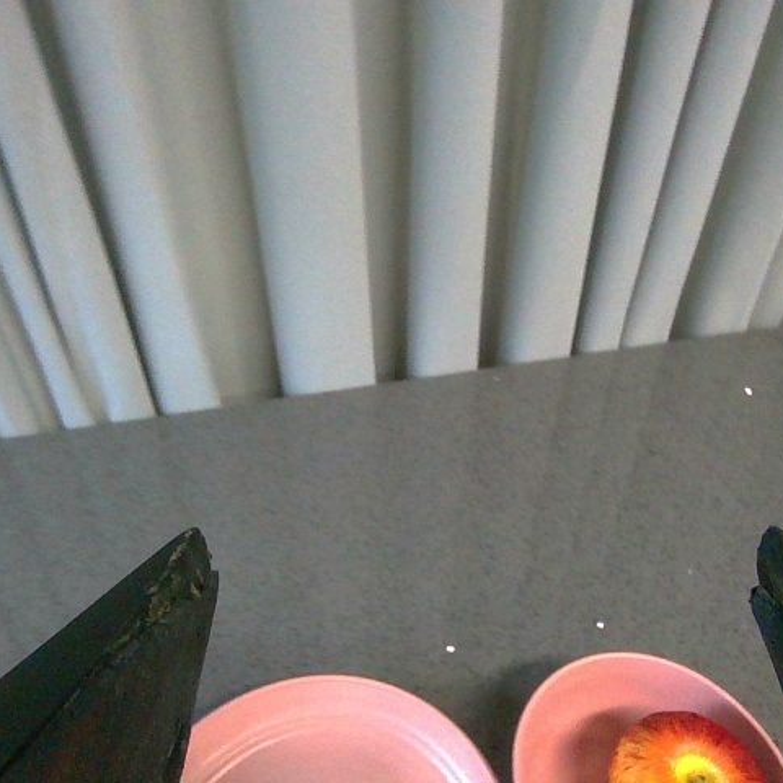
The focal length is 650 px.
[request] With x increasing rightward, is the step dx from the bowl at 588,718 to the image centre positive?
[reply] no
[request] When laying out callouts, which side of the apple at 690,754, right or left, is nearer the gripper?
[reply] left
